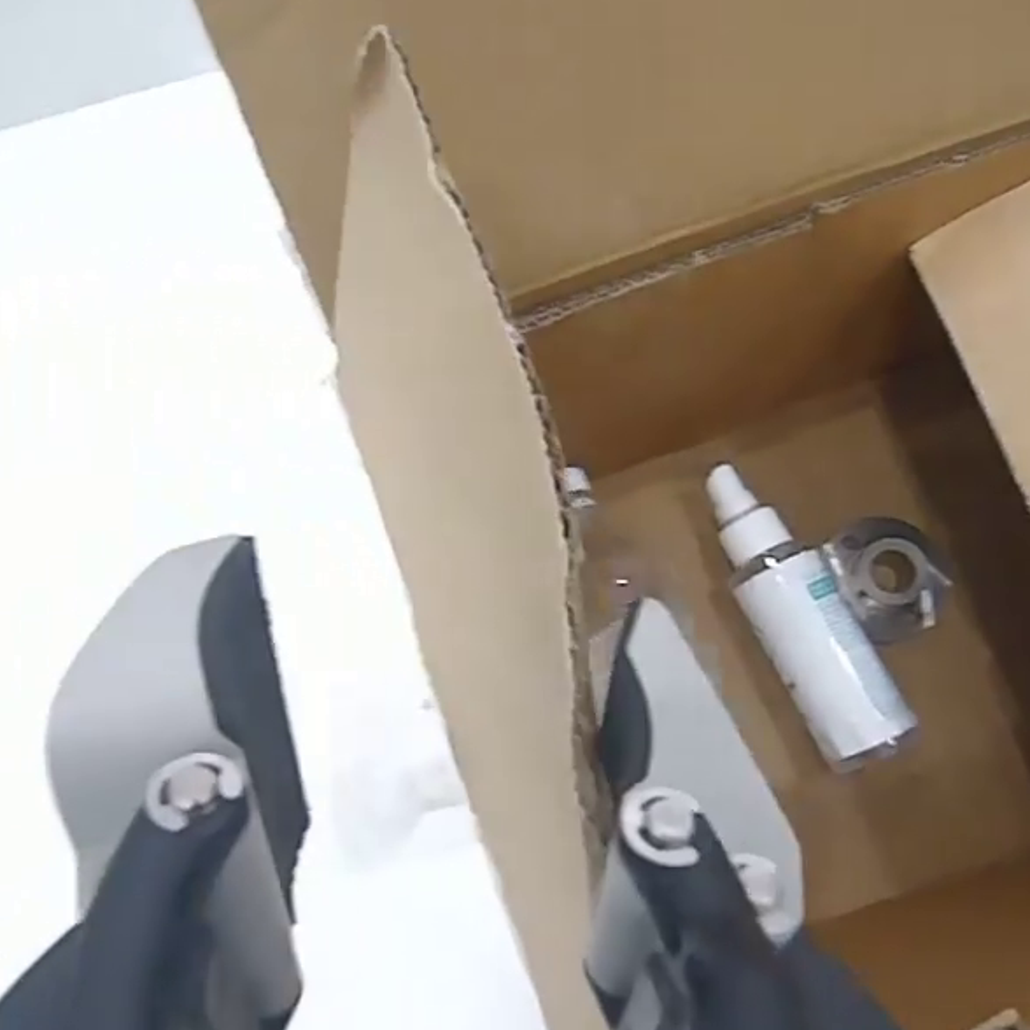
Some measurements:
Q1. The white spray bottle, length end to end (millimetres)? Leave out the unit.
A1. 130

Q2. Please work out how wide the white spray bottle is. [millimetres] Leave out the unit.
A2. 35

Q3. Could you tell me how far apart the cardboard box near x=839, y=123 and the white spray bottle near x=824, y=656 really are (millimetres)? Leave out the unit.
A3. 181

Q4. How far from the camera would you say the white spray bottle is (millimetres)? Leave out the unit.
A4. 319

